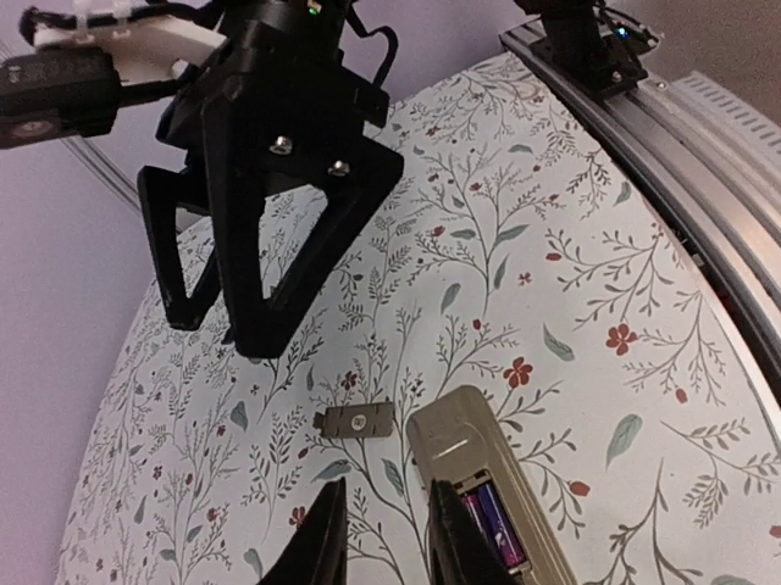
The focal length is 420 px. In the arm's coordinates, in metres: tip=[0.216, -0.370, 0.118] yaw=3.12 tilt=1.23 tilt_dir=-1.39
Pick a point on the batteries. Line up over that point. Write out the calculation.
Batteries: at (494, 522)
Spot straight below the gripper: (503, 533)
Gap right in the picture ≈ -0.004 m
Gap up in the picture ≈ 0.006 m
Picture right, in the arm's axes = (cos(yaw), sin(yaw)) = (cos(3.12), sin(3.12)) = (-1.000, 0.022)
Picture up, in the arm's axes = (-sin(yaw), cos(yaw)) = (-0.022, -1.000)
Move = gap right × picture right + gap up × picture up = -0.004 × (-1.000, 0.022) + 0.006 × (-0.022, -1.000) = (0.004, -0.006) m
Goal = tip + move = (0.216, -0.370) + (0.004, -0.006) = (0.220, -0.376) m
Length of the move = √(0.004² + (-0.006)²) = 0.007 m
Lined up to begin with (within 0.02 m)? 0.007 < 0.02, so yes
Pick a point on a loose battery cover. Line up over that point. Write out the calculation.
Loose battery cover: at (356, 422)
Spot straight below the gripper: (503, 533)
Gap right in the picture ≈ -0.094 m
Gap up in the picture ≈ 0.085 m
Picture right, in the arm's axes = (cos(yaw), sin(yaw)) = (cos(3.12), sin(3.12)) = (-1.000, 0.022)
Picture up, in the arm's axes = (-sin(yaw), cos(yaw)) = (-0.022, -1.000)
Move = gap right × picture right + gap up × picture up = -0.094 × (-1.000, 0.022) + 0.085 × (-0.022, -1.000) = (0.092, -0.087) m
Goal = tip + move = (0.216, -0.370) + (0.092, -0.087) = (0.308, -0.457) m
Length of the move = √(0.092² + (-0.087)²) = 0.127 m
Lined up to begin with (within 0.02 m)? 0.127 ≥ 0.02, so no
